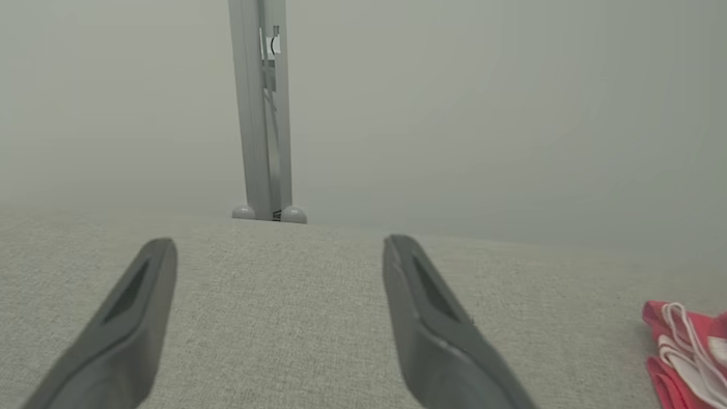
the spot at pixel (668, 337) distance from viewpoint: 30.7 centimetres.
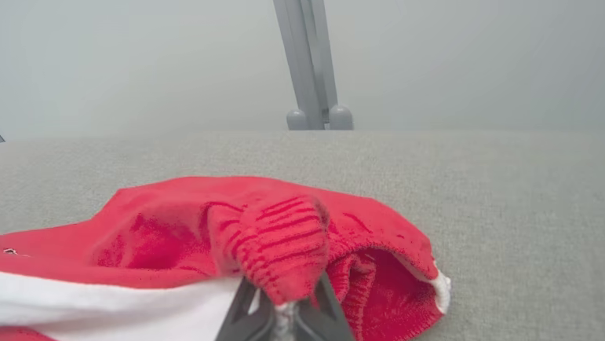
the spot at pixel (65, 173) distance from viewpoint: 41.9 centimetres.
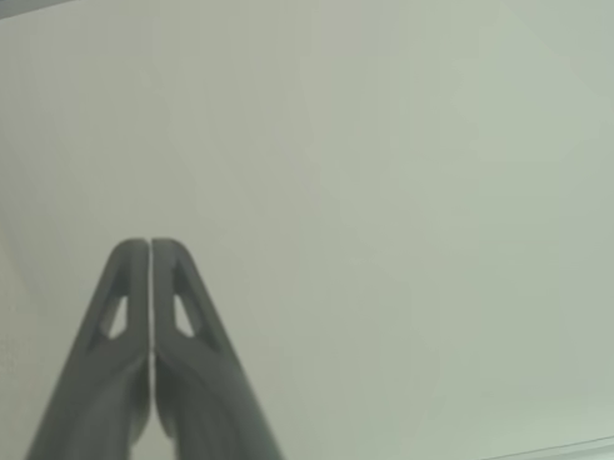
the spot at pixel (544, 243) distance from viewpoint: 94.7 centimetres.
